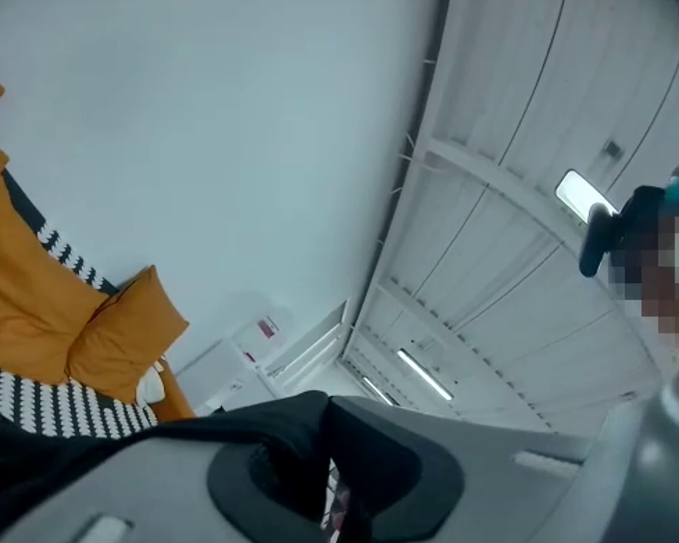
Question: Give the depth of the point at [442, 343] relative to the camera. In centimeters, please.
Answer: 279.0

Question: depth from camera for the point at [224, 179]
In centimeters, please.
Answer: 84.6

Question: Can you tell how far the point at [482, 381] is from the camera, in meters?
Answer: 2.682

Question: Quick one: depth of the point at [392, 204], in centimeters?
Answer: 237.8

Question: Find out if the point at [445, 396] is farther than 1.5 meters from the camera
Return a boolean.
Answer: true

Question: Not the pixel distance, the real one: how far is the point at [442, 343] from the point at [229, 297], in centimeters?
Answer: 282.4

